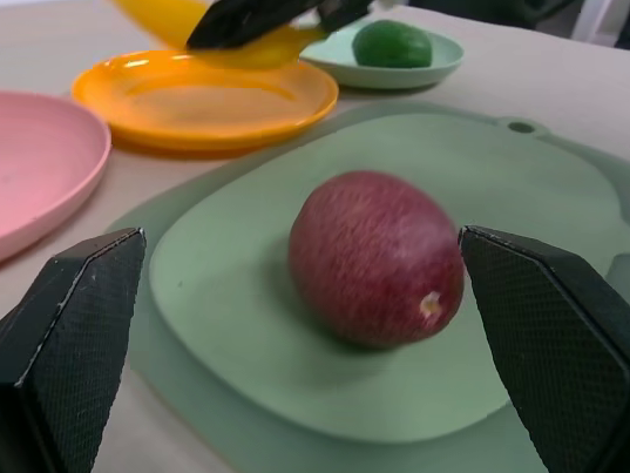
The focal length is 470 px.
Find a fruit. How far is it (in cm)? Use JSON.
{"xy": [374, 259], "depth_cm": 13.7}
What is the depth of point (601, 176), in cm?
28.7
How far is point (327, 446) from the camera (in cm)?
13.9
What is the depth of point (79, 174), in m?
0.250
